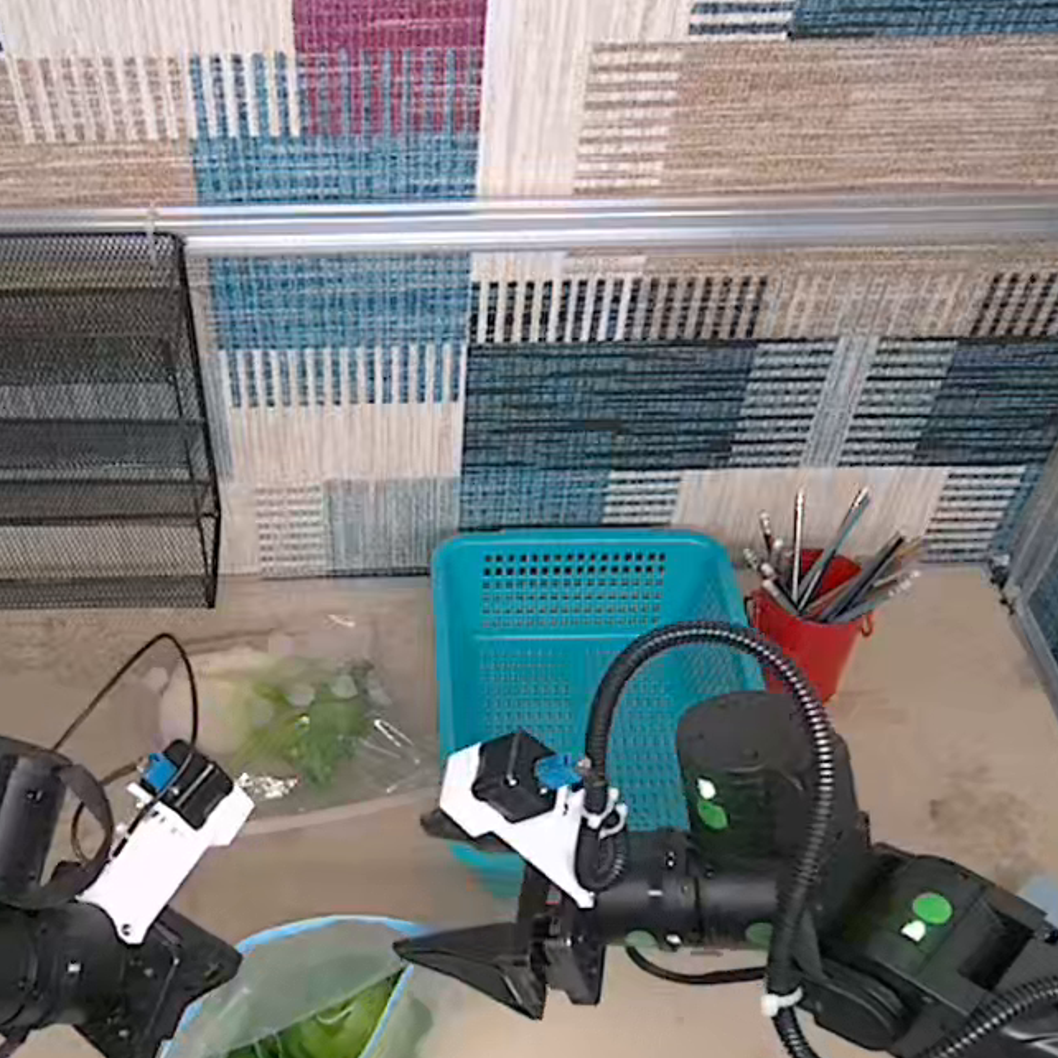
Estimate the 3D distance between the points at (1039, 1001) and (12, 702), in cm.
89.4
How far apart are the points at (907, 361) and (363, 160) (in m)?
0.512
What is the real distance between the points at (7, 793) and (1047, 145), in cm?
90.3
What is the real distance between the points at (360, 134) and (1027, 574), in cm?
78.9
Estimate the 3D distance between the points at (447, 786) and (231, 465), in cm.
66.2
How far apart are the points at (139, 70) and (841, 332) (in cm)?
60.7
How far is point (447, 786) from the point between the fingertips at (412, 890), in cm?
10.9
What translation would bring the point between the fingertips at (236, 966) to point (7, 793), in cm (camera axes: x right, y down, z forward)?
-7.6, -10.6, -16.6
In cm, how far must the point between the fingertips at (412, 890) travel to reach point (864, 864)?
22.8
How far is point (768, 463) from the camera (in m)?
1.178
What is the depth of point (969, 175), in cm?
95.4
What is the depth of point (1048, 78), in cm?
89.4
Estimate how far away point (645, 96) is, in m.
0.900
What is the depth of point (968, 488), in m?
1.202
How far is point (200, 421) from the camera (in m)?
1.085
